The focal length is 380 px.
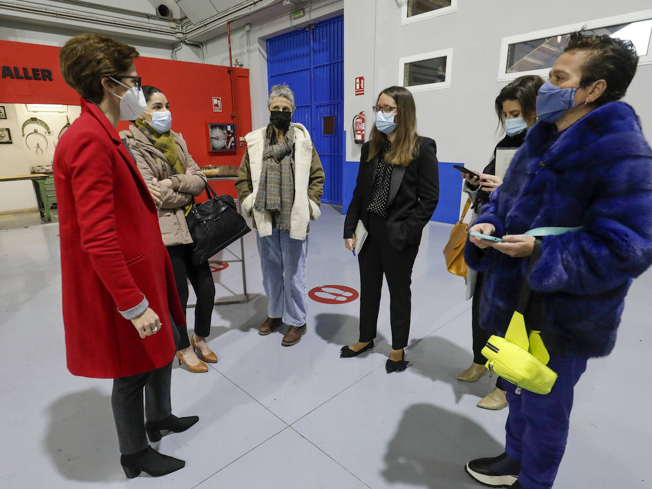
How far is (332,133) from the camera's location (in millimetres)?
7934

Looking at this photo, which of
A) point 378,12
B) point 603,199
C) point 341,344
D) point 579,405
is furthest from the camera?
point 378,12

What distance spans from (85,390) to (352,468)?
1.62 meters

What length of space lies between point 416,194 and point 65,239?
1.68 m

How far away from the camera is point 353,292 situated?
358 cm

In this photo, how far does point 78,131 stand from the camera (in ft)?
3.69

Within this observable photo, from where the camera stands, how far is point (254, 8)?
7684 millimetres

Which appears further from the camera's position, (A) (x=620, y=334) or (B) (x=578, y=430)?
(A) (x=620, y=334)

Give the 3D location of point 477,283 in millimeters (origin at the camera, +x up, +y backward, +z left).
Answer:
(-211, -2056, -798)

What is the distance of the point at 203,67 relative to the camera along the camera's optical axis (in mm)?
8398

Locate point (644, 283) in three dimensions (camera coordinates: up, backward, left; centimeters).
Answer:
(-37, -377, -302)

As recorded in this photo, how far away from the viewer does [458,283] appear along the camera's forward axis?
3753mm

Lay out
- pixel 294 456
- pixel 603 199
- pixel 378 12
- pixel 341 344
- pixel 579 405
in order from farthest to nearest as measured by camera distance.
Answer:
pixel 378 12 → pixel 341 344 → pixel 579 405 → pixel 294 456 → pixel 603 199

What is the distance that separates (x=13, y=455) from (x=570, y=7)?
21.1 feet

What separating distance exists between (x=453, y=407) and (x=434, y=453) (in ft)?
1.22

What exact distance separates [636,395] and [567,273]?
5.40 feet

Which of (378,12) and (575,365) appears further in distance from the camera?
(378,12)

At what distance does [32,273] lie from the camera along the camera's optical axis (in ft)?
13.8

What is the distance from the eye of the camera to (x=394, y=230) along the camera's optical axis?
7.02 feet

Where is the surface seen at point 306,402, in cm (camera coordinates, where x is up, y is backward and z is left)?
(-87, -208, 11)

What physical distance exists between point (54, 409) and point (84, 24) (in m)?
9.01

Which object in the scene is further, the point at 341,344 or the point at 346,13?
the point at 346,13

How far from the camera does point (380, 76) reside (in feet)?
20.3
